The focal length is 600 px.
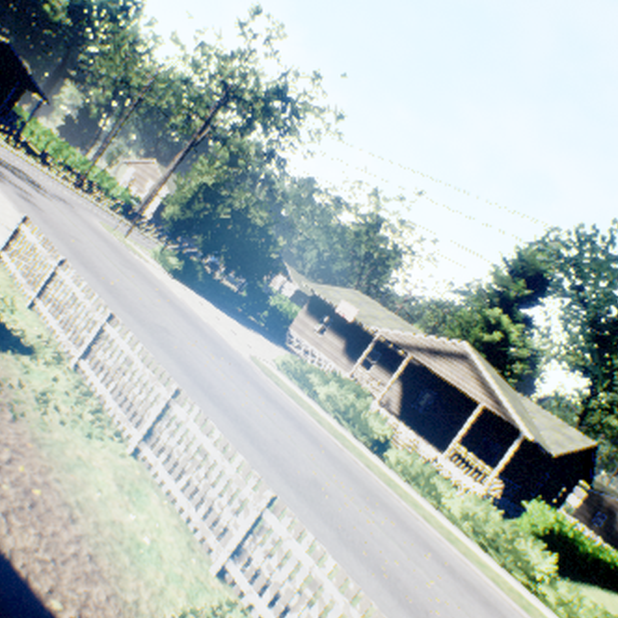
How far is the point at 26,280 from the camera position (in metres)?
12.9

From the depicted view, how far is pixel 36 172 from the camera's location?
39.3 meters

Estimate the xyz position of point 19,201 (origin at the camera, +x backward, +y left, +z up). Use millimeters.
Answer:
(-23665, 11855, 4377)

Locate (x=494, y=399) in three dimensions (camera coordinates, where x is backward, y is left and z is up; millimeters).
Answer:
(-31117, -9395, -4603)

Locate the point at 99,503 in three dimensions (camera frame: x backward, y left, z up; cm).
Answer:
(-733, 263, -242)

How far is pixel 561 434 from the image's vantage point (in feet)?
118

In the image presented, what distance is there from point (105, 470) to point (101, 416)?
5.80ft

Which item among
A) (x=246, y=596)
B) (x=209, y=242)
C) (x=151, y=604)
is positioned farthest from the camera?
(x=209, y=242)

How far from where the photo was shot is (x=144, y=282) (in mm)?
26320

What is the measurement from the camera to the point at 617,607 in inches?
1260

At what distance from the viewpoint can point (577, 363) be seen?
2845 inches

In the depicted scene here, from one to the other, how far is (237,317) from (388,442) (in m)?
17.2

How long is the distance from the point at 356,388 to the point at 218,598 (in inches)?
1015

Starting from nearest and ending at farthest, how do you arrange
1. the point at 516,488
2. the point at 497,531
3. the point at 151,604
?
1. the point at 151,604
2. the point at 497,531
3. the point at 516,488

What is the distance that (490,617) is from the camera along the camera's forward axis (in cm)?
1444

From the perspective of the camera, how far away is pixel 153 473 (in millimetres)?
8872

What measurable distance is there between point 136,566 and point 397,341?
2940cm

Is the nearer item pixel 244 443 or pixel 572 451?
pixel 244 443

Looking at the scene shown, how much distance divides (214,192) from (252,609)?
106 ft

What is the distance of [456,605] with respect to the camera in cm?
1345

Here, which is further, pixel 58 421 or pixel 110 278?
pixel 110 278

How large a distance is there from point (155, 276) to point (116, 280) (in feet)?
27.8

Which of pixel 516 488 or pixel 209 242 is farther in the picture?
pixel 209 242
